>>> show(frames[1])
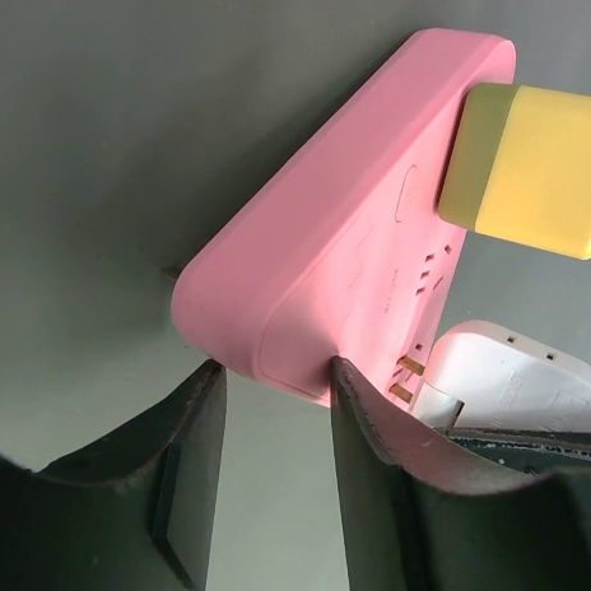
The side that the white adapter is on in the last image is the right.
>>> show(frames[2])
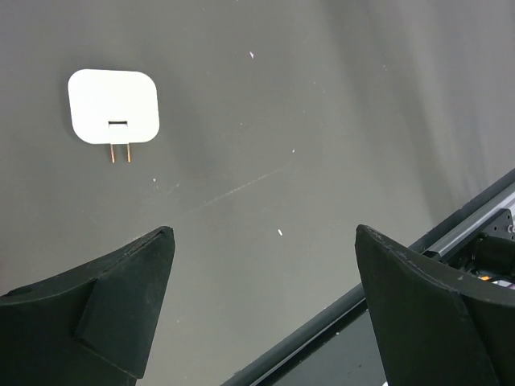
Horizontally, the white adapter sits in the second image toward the left.
